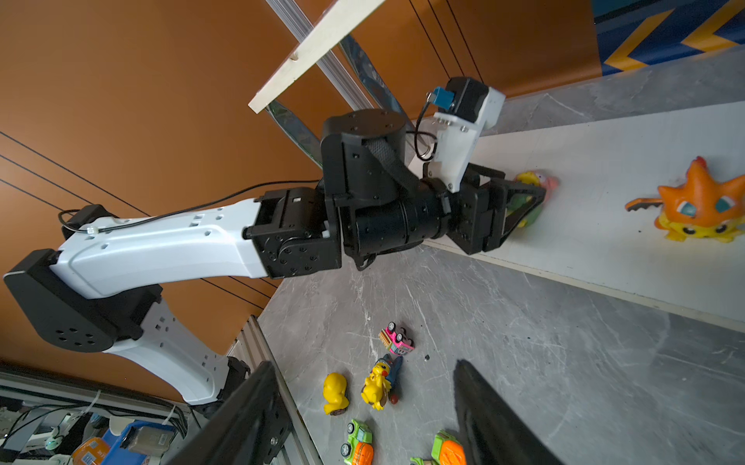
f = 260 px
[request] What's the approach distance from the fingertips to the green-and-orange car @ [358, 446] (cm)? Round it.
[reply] 12
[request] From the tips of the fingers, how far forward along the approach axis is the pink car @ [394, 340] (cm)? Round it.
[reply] 21
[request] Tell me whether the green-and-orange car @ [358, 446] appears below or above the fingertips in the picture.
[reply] Below
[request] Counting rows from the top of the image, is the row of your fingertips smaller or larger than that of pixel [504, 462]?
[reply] Smaller
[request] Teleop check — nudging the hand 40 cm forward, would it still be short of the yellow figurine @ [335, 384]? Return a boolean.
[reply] False
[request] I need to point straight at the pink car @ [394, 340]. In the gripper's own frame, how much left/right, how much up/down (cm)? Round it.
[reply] right 5, down 23
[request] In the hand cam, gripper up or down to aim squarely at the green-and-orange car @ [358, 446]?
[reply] down
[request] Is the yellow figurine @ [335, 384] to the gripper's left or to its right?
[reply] left
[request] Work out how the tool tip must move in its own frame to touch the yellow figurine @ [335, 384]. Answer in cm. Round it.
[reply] left 4, down 31, forward 20
